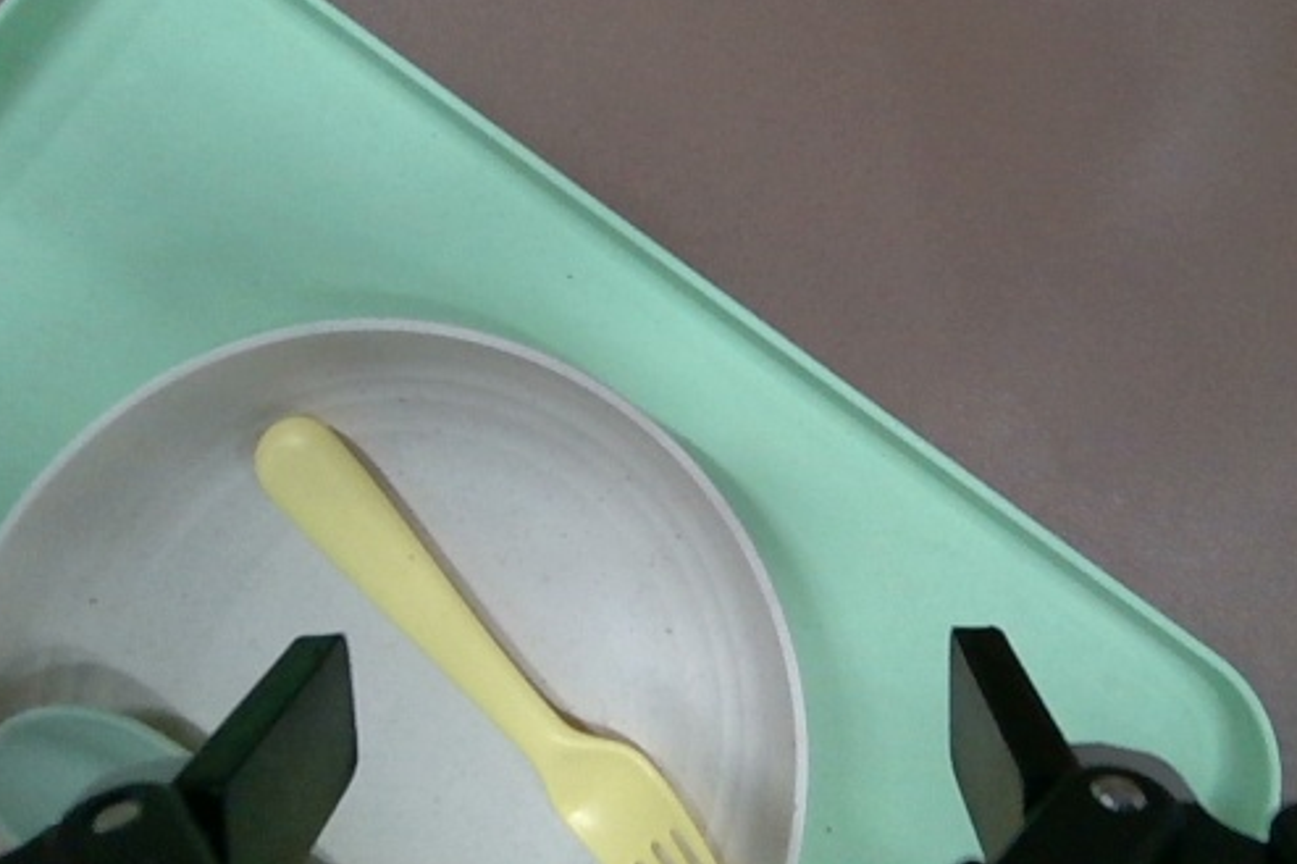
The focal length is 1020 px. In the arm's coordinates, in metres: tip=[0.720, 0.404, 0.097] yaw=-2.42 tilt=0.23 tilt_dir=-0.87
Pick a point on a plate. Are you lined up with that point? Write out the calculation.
Plate: pixel (613, 516)
Going straight down, the gripper lands at: (672, 561)
Gap right in the picture: about -0.016 m
Gap up in the picture: about 0.011 m
Picture right, in the arm's axes = (cos(yaw), sin(yaw)) = (cos(-2.42), sin(-2.42)) = (-0.751, -0.661)
Picture up, in the arm's axes = (-sin(yaw), cos(yaw)) = (0.661, -0.751)
Move = gap right * picture right + gap up * picture up = -0.016 * (-0.751, -0.661) + 0.011 * (0.661, -0.751) = (0.019, 0.002) m
Target = tip + move = (0.720, 0.404) + (0.019, 0.002) = (0.739, 0.406) m
Distance to move = sqrt(0.019^2 + 0.002^2) = 0.019 m
Lined up (within 0.02 m)? 0.019 < 0.02, so yes
